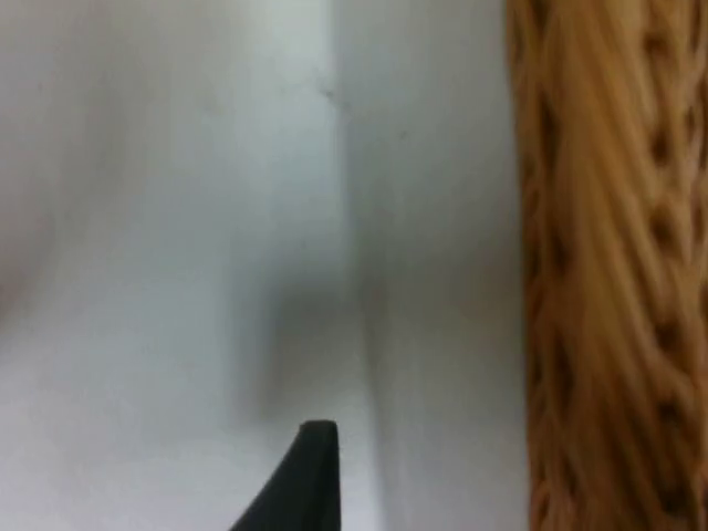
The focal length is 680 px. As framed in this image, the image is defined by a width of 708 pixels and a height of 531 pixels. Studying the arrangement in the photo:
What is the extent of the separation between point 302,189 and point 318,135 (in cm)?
1.2

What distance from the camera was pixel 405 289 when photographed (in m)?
0.150

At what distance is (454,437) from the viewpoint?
0.515 ft

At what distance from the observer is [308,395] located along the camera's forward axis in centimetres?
14.5

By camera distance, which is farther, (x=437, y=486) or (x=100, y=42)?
(x=437, y=486)

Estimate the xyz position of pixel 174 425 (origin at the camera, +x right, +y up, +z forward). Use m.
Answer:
(-0.037, -0.030, 0.137)

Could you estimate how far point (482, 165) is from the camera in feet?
0.502

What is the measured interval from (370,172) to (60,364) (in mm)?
72

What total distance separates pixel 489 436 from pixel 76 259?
0.098m

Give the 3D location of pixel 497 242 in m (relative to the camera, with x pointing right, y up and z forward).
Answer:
(0.032, 0.008, 0.156)

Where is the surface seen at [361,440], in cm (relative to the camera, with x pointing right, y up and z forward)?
(0.1, -3.6, 15.0)

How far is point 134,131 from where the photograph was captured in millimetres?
130

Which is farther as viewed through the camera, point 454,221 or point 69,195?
point 454,221

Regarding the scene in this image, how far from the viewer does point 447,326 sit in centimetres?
15.4

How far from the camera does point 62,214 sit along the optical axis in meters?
0.127

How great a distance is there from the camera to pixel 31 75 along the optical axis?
124 millimetres

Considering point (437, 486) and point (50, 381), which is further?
point (437, 486)

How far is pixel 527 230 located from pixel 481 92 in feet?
0.106

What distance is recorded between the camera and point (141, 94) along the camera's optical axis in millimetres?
130

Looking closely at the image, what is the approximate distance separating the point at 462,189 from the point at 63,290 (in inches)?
3.35

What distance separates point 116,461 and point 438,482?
0.070 metres
